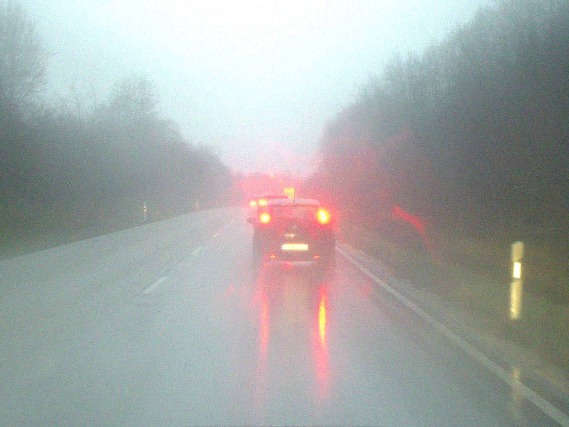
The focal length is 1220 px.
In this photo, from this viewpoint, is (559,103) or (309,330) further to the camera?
(559,103)

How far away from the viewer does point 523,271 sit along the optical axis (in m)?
14.4

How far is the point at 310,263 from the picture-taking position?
76.9 feet

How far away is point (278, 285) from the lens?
77.1 ft

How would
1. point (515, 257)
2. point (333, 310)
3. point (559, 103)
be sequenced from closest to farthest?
point (515, 257)
point (333, 310)
point (559, 103)

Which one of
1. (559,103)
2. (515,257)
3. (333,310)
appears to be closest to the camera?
(515,257)

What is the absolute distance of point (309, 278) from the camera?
2351cm

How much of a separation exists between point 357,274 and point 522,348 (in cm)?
1091

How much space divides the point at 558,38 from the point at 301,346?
1134 cm

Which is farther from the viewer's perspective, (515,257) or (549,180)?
(549,180)

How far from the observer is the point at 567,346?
1210 cm

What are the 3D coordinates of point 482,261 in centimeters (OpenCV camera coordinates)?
(235, 57, 1446)

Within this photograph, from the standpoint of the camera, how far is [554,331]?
518 inches

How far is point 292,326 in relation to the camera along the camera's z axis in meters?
23.5

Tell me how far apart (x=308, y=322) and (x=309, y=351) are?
58 cm

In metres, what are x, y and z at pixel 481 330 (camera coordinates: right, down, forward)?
(2.30, 1.35, 14.23)

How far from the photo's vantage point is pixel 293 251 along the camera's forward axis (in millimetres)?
23478

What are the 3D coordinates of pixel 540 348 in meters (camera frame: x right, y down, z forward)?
(2.60, 1.37, 12.39)

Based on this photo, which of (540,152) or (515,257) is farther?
(540,152)

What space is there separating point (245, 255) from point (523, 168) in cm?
1061

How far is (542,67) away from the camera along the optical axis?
99.7 ft

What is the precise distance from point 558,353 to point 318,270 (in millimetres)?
11573

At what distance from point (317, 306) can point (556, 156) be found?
1024cm
